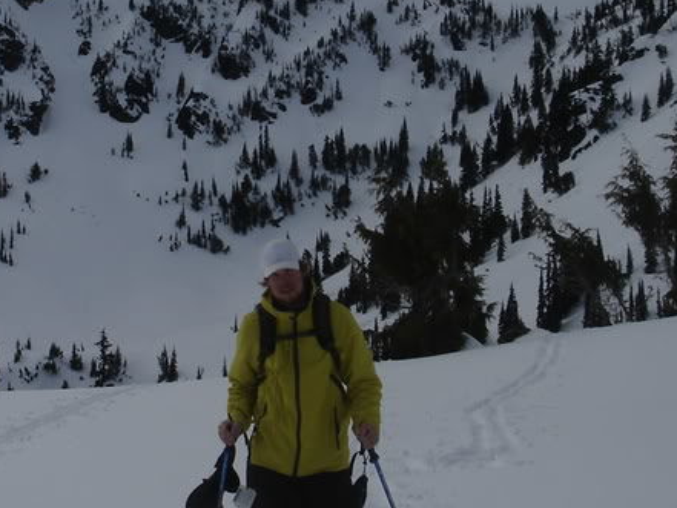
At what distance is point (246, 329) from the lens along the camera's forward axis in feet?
20.0

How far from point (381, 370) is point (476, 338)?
1927 cm

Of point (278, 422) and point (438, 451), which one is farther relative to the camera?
point (438, 451)

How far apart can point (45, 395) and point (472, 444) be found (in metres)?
14.6

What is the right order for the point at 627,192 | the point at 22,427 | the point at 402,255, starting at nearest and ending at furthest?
1. the point at 22,427
2. the point at 402,255
3. the point at 627,192

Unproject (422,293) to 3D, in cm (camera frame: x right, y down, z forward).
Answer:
(357, 172, 4001)

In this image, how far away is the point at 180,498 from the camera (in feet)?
37.1

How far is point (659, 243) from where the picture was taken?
190ft

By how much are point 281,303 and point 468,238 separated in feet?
124

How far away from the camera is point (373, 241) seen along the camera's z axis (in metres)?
40.0

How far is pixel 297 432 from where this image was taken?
5934 mm

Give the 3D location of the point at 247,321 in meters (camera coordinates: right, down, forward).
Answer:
(-0.63, 0.47, 6.21)

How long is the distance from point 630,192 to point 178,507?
48.7 meters

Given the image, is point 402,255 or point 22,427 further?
point 402,255

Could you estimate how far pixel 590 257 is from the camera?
196 feet

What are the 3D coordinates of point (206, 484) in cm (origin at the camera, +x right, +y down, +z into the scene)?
(-92, 158, 620)

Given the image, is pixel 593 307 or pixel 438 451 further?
pixel 593 307

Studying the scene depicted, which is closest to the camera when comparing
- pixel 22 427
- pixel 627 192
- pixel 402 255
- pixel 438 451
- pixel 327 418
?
pixel 327 418

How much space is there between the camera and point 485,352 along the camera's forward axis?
1088 inches

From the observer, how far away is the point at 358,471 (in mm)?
12719

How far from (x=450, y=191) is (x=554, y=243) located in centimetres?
2385

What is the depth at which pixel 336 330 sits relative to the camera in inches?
239

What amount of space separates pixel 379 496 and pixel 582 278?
162ft
